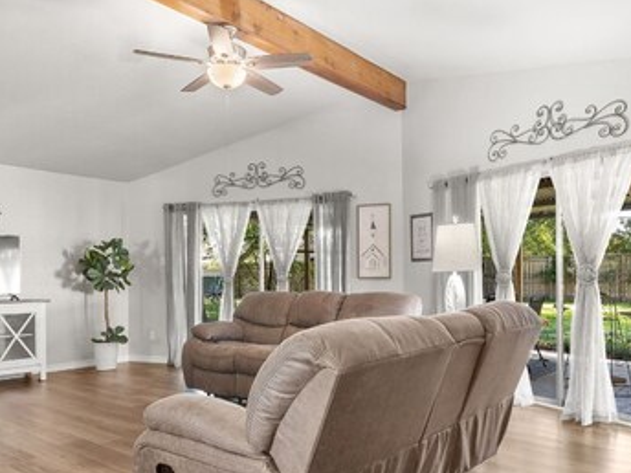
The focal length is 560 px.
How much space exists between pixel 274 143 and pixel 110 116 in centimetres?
186

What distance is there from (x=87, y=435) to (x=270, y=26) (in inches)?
123

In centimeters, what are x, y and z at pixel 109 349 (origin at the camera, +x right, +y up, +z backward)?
(-251, -138, -677)

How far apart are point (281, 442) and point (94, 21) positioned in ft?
11.2

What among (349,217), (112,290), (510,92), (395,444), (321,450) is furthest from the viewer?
(112,290)

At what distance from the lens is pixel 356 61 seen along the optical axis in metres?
4.85

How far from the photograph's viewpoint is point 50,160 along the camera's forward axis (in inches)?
254

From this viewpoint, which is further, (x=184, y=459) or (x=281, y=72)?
(x=281, y=72)

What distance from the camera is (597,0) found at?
11.0ft

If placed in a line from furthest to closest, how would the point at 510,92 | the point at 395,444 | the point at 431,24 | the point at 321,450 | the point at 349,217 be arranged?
the point at 349,217, the point at 510,92, the point at 431,24, the point at 395,444, the point at 321,450

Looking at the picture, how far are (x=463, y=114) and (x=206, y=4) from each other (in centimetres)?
266

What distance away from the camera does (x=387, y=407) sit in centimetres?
192

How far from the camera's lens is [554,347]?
182 inches

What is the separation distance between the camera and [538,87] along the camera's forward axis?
15.3 ft

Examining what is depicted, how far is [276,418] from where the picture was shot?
1.74m

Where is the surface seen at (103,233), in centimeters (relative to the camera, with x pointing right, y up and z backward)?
(-276, 2, -738)

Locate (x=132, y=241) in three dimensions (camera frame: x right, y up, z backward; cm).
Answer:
(-246, -8, -761)

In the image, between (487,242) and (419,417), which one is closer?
(419,417)

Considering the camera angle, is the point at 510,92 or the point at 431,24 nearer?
the point at 431,24

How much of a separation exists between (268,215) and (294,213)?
13.8 inches

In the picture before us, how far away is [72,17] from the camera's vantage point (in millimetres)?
3933

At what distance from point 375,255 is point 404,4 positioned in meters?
2.69

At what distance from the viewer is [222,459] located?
1.83 meters
